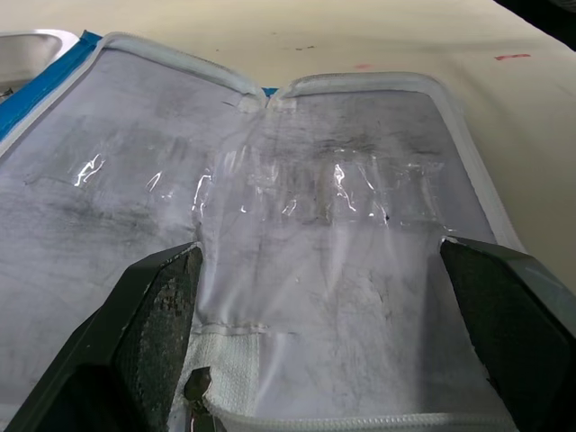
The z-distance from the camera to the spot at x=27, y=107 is 11.8 cm.
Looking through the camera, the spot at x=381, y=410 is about 7.4 cm away.
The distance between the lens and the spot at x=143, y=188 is 11.6 cm.
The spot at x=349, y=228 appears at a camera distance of 11.0 cm.
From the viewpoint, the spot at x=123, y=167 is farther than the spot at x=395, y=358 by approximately 3.7 cm.
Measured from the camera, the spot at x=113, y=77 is 13.9 cm away.
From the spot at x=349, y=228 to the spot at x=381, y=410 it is 5.2 cm.
